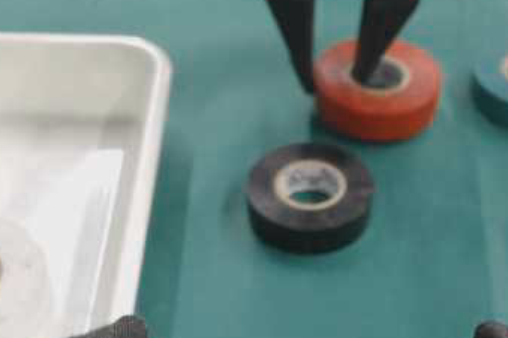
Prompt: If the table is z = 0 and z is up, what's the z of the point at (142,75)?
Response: approximately 3cm

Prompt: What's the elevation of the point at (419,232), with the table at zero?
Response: approximately 0cm

